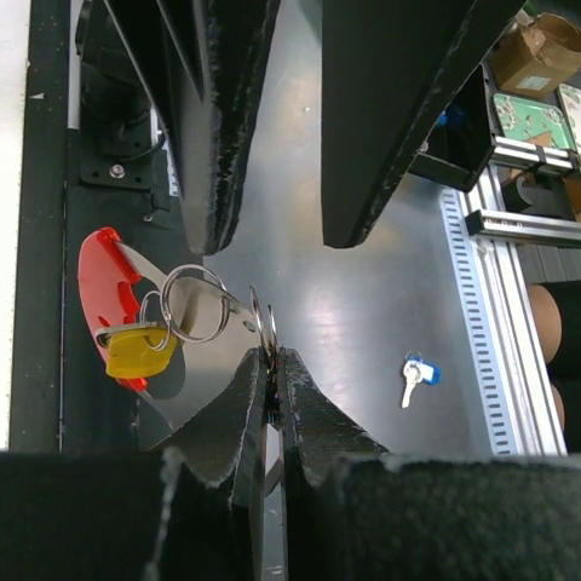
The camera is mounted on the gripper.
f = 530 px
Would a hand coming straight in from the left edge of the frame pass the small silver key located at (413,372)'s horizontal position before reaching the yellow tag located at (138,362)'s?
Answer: no
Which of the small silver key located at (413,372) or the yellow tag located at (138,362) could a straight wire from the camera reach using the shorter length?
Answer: the yellow tag
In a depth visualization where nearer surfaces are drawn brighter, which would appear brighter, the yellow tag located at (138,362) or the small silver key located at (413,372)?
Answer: the yellow tag
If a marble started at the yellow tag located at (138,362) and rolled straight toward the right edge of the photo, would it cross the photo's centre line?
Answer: yes
